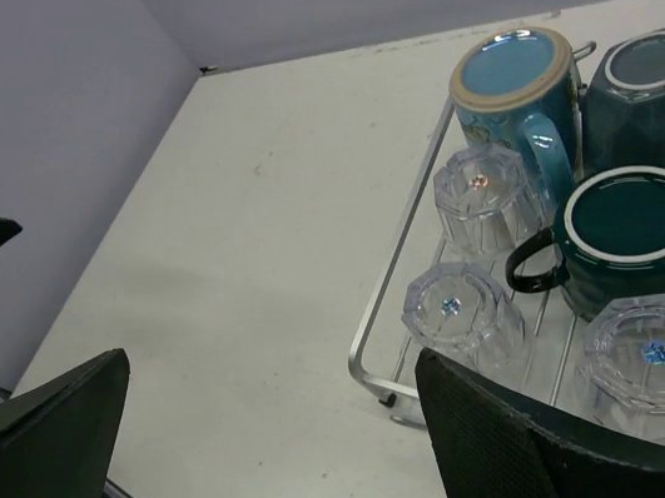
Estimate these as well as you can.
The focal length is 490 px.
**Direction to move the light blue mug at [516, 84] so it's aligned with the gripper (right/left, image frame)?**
left

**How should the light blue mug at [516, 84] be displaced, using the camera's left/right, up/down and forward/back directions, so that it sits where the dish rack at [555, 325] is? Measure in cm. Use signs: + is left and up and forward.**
-6.1, -18.1, +5.8

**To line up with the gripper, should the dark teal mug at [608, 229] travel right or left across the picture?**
left

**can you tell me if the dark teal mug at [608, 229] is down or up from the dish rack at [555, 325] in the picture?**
up

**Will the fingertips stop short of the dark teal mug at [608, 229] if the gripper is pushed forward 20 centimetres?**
Nope

